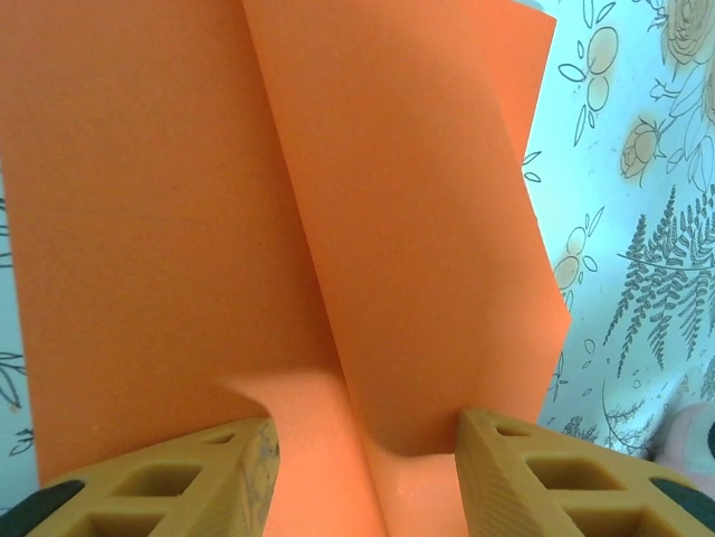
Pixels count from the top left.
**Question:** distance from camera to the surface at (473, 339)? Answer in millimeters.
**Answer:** 90mm

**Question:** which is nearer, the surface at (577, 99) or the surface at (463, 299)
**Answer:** the surface at (463, 299)

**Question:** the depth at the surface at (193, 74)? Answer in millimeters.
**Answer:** 64mm

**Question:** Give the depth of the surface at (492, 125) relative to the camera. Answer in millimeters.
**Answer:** 81mm

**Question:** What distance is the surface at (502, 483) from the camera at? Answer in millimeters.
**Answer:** 66mm

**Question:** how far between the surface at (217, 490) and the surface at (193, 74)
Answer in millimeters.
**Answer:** 61mm

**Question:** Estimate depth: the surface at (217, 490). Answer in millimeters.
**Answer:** 63mm

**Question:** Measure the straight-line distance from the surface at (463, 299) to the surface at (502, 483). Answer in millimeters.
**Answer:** 34mm

